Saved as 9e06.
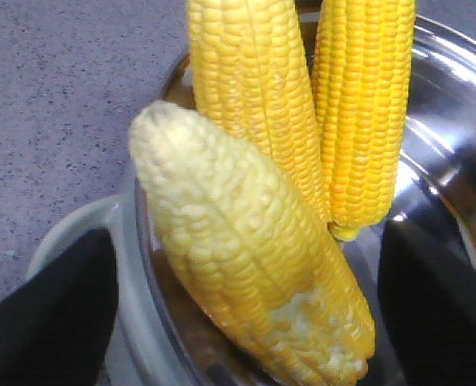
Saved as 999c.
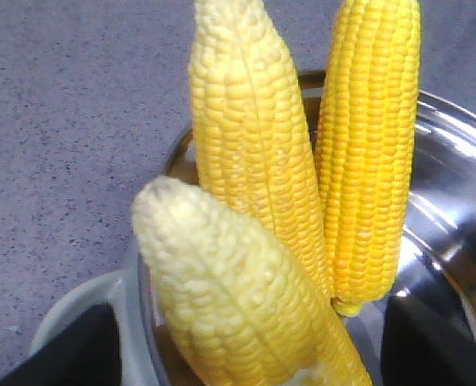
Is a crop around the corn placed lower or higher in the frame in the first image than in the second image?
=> higher
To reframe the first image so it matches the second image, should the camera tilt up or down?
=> up
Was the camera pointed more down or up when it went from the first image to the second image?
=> up
